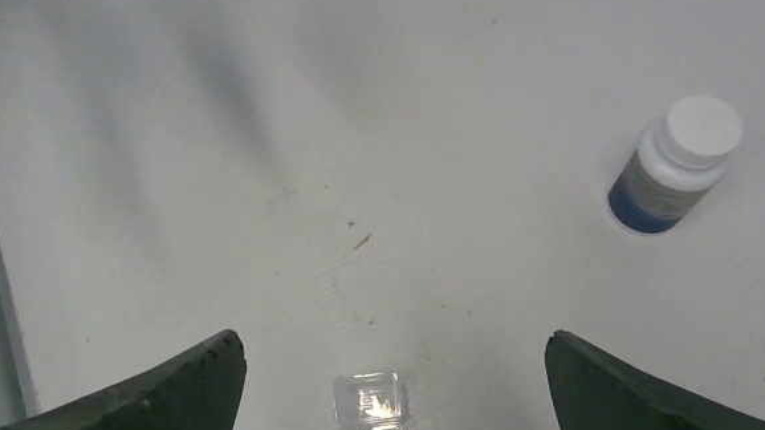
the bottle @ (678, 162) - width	47 mm.
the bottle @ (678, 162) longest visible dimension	89 mm.
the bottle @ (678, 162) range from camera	275 mm.
